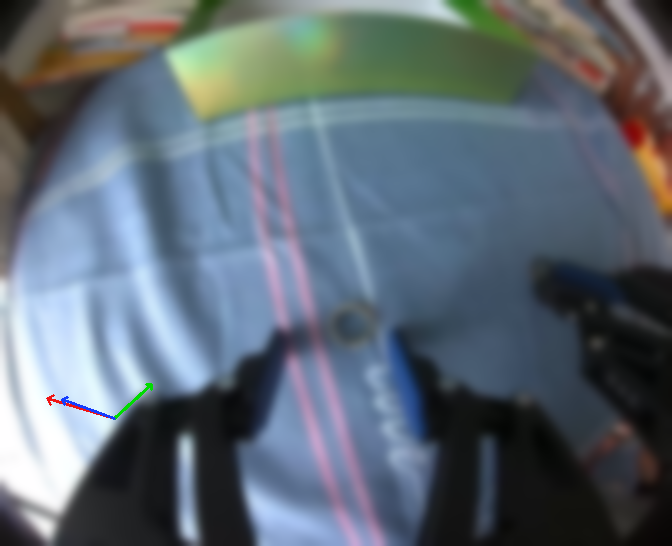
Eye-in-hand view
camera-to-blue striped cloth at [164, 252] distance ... 13.5cm.
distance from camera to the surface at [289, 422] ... 11.8cm.
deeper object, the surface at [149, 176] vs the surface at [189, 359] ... The surface at [149, 176].
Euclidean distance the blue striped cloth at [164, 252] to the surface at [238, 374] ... 10.0cm.
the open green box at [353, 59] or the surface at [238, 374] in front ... The surface at [238, 374].
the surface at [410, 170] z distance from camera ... 15.2cm.
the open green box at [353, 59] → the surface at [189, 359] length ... 20.9cm.
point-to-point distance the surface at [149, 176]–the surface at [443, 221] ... 20.1cm.
